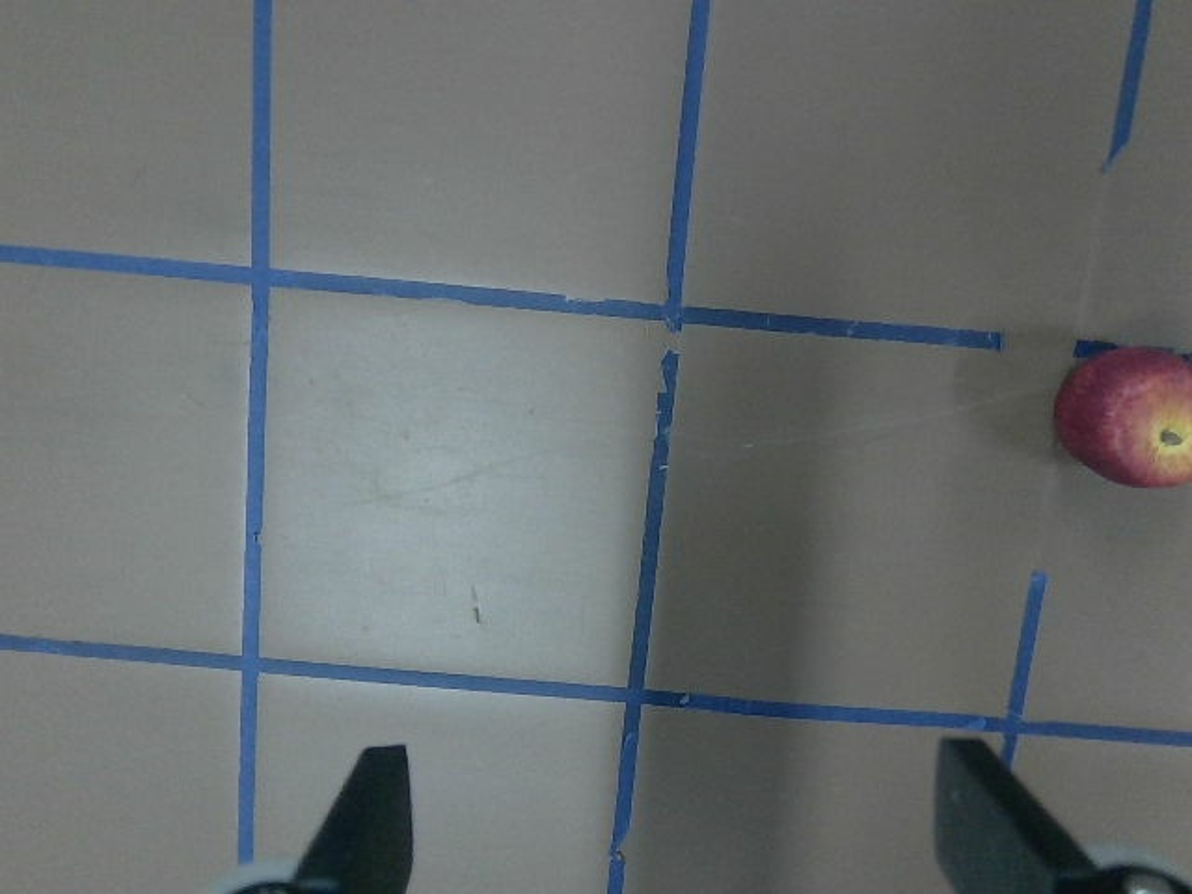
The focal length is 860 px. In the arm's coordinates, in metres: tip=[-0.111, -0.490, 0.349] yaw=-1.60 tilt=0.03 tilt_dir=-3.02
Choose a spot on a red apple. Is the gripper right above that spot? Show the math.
Red apple: at (1124, 405)
Spot straight below the gripper: (623, 461)
Error right in the image ≈ 0.264 m
Error up in the image ≈ 0.033 m
Image right, in the arm's axes = (cos(yaw), sin(yaw)) = (cos(-1.60), sin(-1.60)) = (-0.029, -1.000)
Image up, in the arm's axes = (-sin(yaw), cos(yaw)) = (1.000, -0.029)
Move = error right × image right + error up × image up = 0.264 × (-0.029, -1.000) + 0.033 × (1.000, -0.029) = (0.025, -0.265) m
Goal = tip + move = (-0.111, -0.490) + (0.025, -0.265) = (-0.086, -0.755) m
Distance to move = √(0.025² + (-0.265)²) = 0.266 m
Lined up (within 0.02 m)? 0.266 ≥ 0.02, so no
